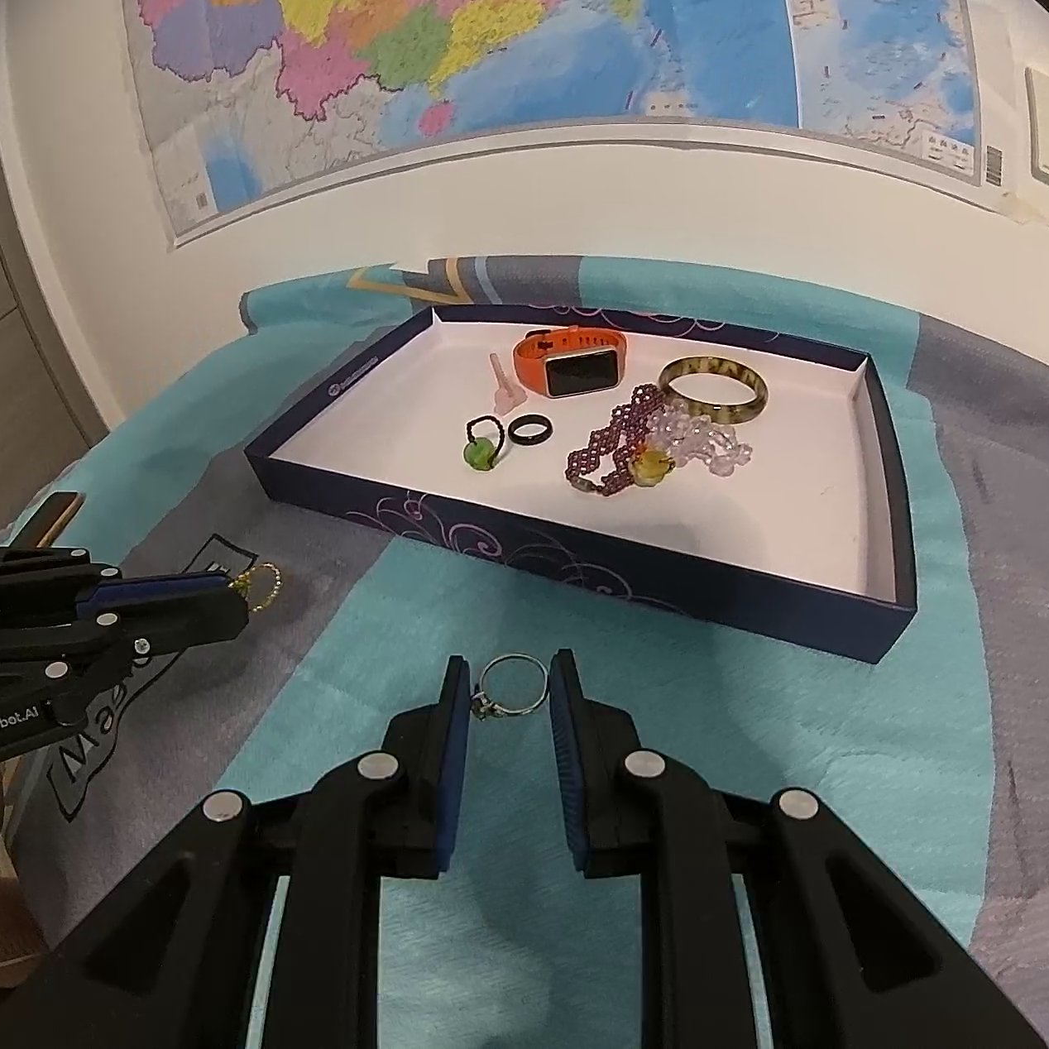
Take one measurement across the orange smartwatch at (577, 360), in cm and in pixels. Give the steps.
True size ≈ 6.2 cm
Edge pixels: (514, 367), (625, 355)
Apparent size = √((625 − 514)² + (367 − 355)²) = 112 px
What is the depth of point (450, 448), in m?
0.254
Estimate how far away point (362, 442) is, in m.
0.274
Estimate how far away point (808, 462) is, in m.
0.207
